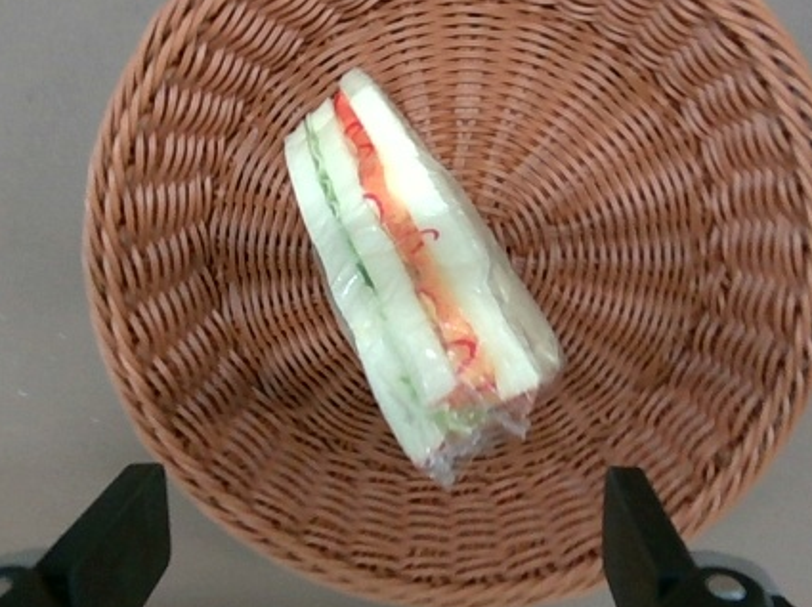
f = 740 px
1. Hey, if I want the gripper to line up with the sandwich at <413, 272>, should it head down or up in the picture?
up
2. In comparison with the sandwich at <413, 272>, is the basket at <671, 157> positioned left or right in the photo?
right
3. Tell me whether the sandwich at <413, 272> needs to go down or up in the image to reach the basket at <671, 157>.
up
